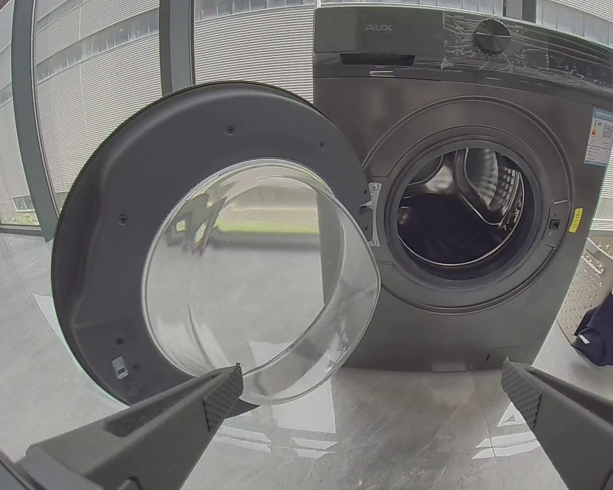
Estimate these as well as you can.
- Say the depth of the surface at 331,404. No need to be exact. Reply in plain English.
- 65 centimetres.
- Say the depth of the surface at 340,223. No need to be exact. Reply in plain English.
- 37 centimetres.
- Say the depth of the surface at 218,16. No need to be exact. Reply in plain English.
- 103 centimetres.
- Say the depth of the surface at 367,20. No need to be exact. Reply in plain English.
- 35 centimetres.
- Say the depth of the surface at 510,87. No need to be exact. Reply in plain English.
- 33 centimetres.
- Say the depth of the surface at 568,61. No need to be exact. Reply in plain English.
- 27 centimetres.
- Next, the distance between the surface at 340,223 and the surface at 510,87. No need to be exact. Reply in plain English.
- Close to 36 centimetres.
